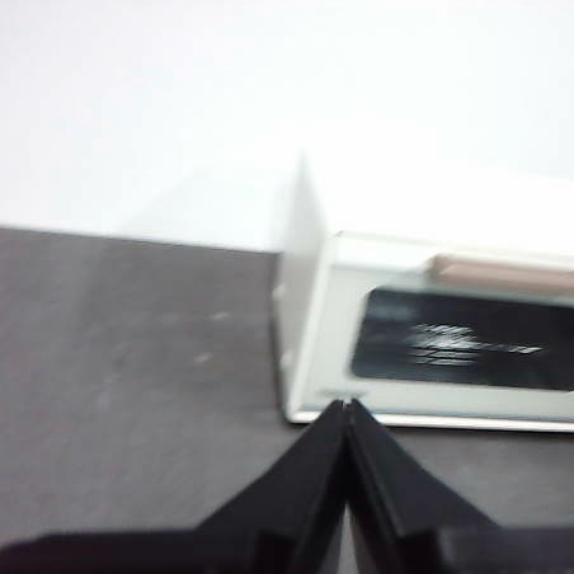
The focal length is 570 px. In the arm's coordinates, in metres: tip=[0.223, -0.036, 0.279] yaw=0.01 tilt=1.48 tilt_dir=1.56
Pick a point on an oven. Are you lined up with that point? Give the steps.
Oven: pixel (488, 315)
Going straight down, the gripper lands: below the image
Error right in the image ≈ 0.141 m
Error up in the image ≈ 0.319 m
Image right, in the arm's axes = (cos(yaw), sin(yaw)) = (cos(0.01), sin(0.01)) = (1.000, 0.010)
Image up, in the arm's axes = (-sin(yaw), cos(yaw)) = (-0.010, 1.000)
Move = error right × image right + error up × image up = 0.141 × (1.000, 0.010) + 0.319 × (-0.010, 1.000) = (0.138, 0.320) m
Goal = tip + move = (0.223, -0.036) + (0.138, 0.320) = (0.361, 0.284) m
Distance to move = √(0.138² + 0.320²) = 0.348 m
Lined up (within 0.02 m)? 0.348 ≥ 0.02, so no
